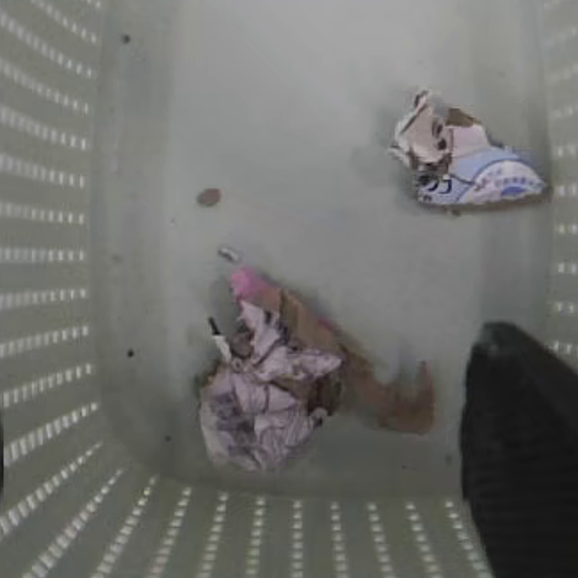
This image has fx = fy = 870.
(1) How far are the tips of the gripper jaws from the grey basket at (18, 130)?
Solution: approximately 4.2 in
